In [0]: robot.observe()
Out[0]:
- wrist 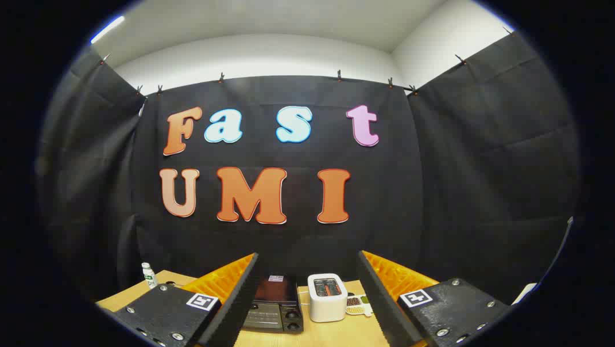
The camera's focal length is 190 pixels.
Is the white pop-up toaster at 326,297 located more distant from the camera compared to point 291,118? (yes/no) No
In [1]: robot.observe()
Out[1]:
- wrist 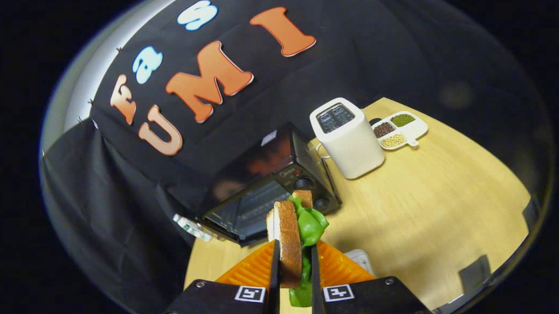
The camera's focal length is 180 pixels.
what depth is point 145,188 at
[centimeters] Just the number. 94.5
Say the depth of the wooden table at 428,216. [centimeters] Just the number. 21.4
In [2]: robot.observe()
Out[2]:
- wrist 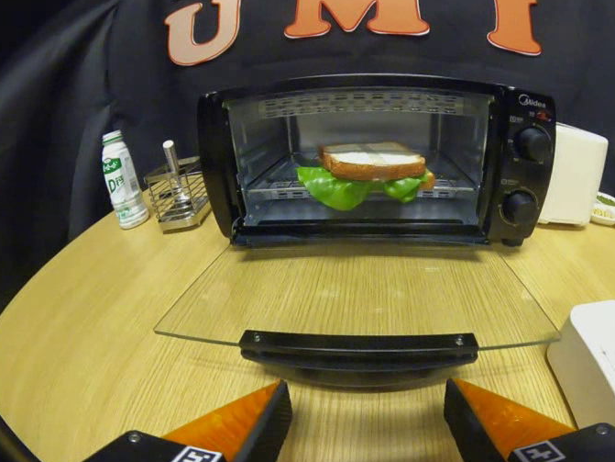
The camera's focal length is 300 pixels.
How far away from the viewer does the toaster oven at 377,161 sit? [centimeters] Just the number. 24.6
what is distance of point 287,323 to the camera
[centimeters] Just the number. 22.1
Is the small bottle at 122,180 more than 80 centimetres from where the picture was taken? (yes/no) No
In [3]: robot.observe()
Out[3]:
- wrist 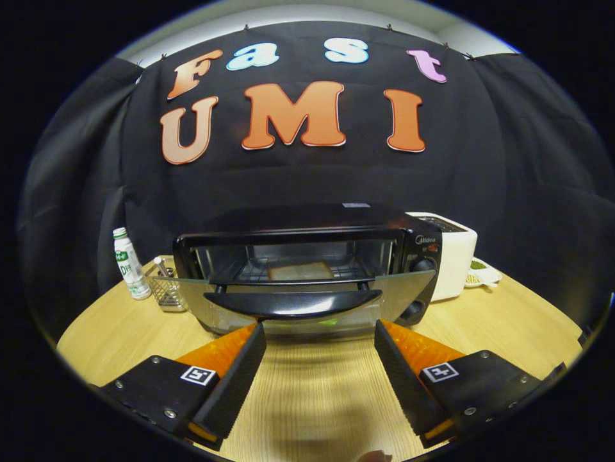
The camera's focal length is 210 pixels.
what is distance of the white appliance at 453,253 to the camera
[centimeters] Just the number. 29.0
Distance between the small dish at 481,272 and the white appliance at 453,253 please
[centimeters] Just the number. 19.0
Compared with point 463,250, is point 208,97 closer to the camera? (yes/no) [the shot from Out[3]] No
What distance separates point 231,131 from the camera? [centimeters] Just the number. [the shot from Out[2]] 26.0
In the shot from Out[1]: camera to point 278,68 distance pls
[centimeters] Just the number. 61.4
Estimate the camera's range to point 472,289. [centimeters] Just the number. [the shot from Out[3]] 32.8
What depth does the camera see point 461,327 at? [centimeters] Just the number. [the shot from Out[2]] 18.7
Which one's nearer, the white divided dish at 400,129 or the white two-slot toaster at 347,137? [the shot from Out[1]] white two-slot toaster
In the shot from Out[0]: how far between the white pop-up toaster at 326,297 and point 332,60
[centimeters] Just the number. 159.0
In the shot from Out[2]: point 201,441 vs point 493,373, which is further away point 493,373
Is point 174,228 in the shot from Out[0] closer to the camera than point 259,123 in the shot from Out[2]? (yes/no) No
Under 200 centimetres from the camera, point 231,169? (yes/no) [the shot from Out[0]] Yes
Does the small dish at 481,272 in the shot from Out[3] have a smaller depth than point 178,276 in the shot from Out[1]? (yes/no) Yes
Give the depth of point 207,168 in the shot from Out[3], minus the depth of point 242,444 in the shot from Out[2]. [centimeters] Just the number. 58.4
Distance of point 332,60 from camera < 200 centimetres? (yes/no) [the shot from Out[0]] Yes
